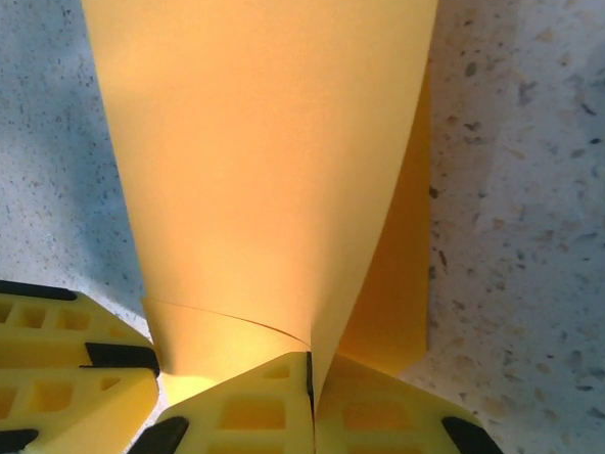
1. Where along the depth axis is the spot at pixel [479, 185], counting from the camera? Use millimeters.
72 millimeters
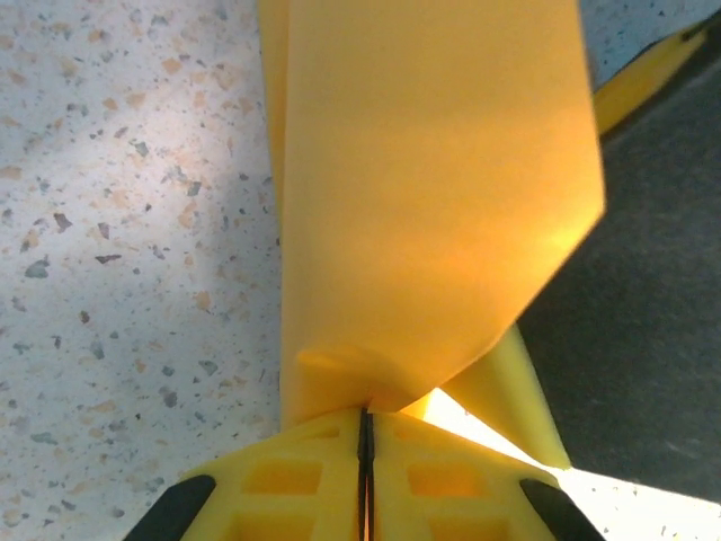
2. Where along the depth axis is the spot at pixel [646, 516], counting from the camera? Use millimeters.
125 millimeters
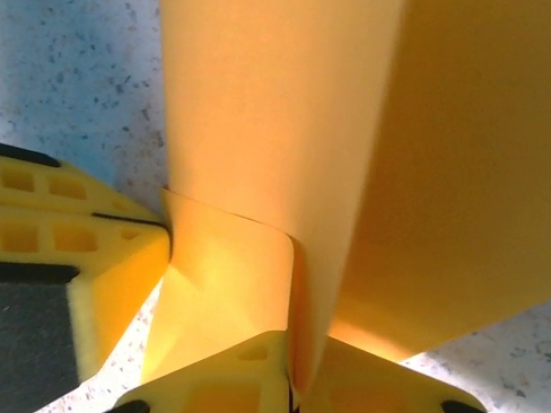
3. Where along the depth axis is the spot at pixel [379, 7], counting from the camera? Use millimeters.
80 millimeters
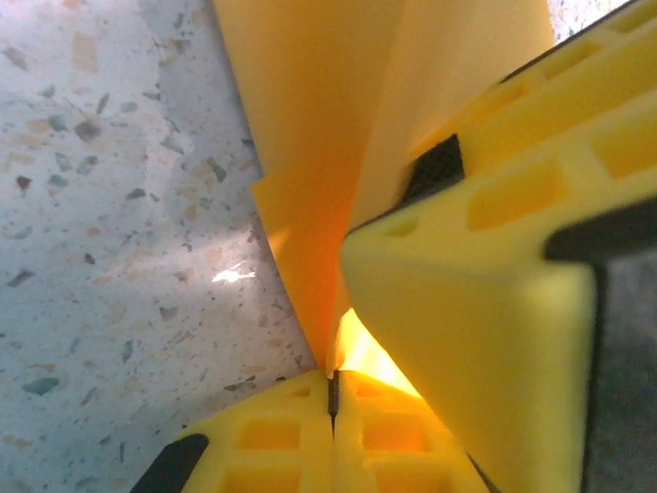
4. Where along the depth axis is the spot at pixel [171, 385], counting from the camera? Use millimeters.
75 millimeters
